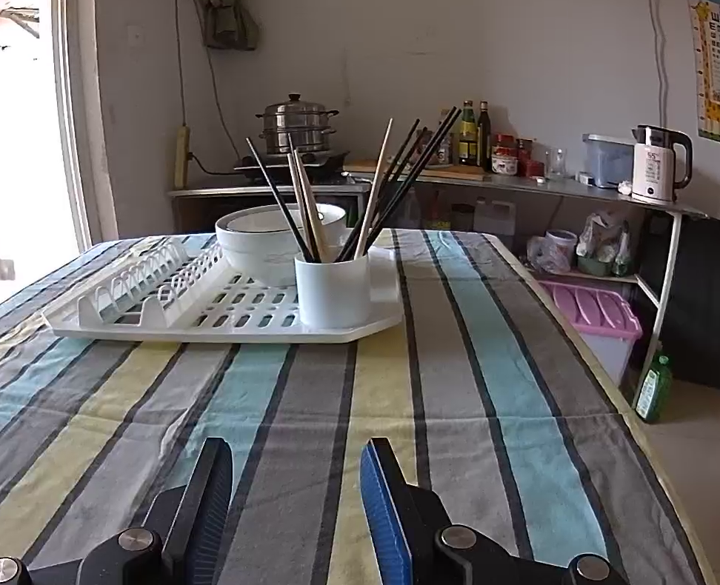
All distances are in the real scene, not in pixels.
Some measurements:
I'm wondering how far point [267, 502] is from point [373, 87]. 173.7 centimetres
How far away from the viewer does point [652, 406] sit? 130.2 centimetres
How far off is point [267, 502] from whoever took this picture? 22.3 centimetres
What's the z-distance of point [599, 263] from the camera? 152.7 centimetres
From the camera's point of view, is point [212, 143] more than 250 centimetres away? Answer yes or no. no
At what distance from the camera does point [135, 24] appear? 120.7 centimetres
